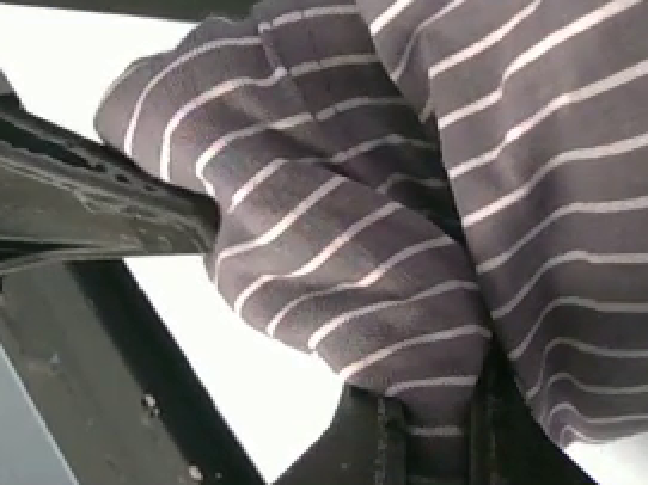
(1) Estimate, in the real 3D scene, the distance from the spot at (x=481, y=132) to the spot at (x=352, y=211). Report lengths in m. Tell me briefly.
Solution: Somewhere around 0.023m.
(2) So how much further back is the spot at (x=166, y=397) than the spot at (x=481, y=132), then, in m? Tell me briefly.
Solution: 0.204m.
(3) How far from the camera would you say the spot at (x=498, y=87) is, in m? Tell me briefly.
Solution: Roughly 0.125m from the viewpoint.
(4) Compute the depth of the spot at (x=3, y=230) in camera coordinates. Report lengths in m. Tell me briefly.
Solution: It's 0.175m away.
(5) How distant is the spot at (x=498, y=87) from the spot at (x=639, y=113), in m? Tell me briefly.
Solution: They're about 0.022m apart.
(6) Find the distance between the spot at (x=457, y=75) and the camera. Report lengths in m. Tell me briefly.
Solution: The depth is 0.129m.
